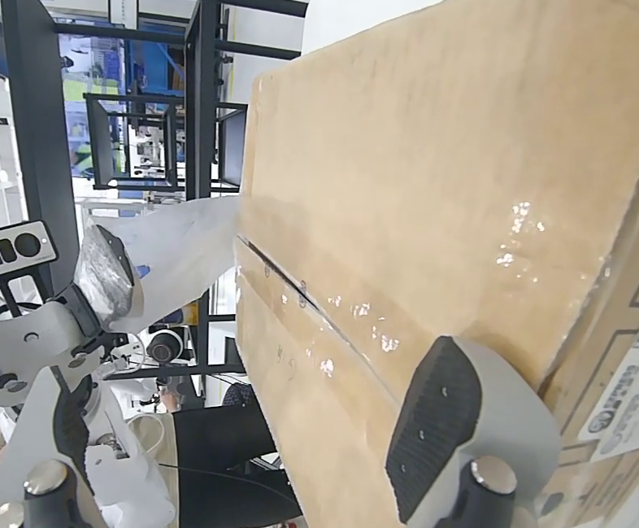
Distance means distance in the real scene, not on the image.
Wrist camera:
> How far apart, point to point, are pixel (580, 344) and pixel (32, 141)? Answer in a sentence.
They're about 34.4 in apart.
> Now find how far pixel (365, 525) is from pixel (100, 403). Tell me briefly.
~11.3 in
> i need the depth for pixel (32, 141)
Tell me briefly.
Close to 27.2 in.
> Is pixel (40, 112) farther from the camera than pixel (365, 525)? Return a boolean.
True
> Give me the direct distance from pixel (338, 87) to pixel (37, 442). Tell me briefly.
About 6.4 in, straight-line.
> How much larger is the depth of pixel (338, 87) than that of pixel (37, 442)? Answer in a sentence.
The gap is 3.9 in.
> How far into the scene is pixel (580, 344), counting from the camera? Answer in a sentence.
Its depth is about 3.2 in.
